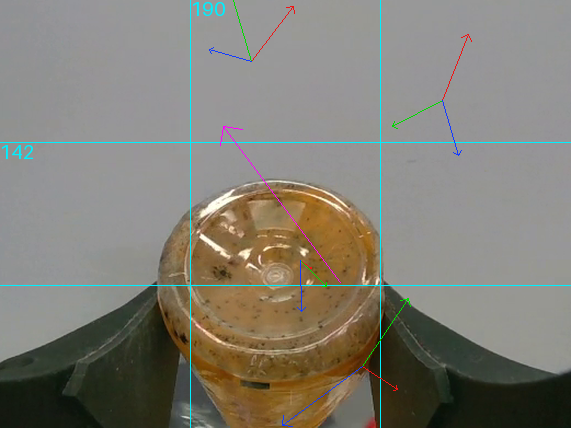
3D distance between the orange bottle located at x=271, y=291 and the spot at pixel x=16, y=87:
459 millimeters.
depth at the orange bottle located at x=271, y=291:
109 millimeters.
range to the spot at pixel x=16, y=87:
447 millimeters.
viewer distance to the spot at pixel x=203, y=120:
461 millimeters.
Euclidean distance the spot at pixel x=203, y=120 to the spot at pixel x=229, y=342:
392 millimeters.
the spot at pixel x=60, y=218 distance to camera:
509 millimeters.
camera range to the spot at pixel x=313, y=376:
98 millimeters.
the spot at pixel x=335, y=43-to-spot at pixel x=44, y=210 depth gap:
77 millimeters.
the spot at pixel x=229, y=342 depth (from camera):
97 millimeters.
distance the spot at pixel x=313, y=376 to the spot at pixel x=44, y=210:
500 millimeters.
